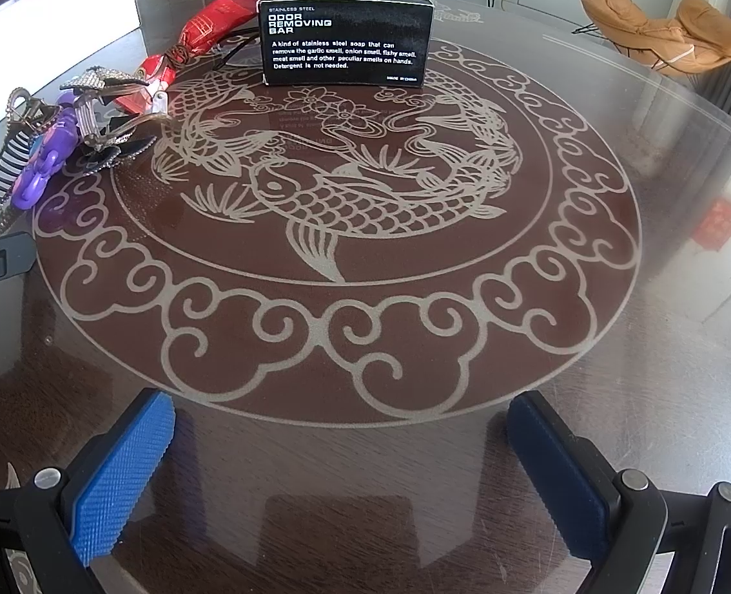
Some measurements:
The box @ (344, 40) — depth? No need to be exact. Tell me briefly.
From the lens, the box @ (344, 40) is about 21 cm away.
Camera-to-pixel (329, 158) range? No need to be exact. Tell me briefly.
From the viewpoint of this photo, pixel (329, 158) is 19 cm away.
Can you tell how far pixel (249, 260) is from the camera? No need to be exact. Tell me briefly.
In this image, the depth of pixel (249, 260) is roughly 15 cm.
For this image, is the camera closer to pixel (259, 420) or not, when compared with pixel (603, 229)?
Yep.
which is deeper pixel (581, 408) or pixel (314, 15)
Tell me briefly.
Comparing pixel (314, 15) and pixel (581, 408), the more distant object is pixel (314, 15).
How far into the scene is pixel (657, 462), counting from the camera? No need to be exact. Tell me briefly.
Pixel (657, 462) sits 11 cm from the camera.
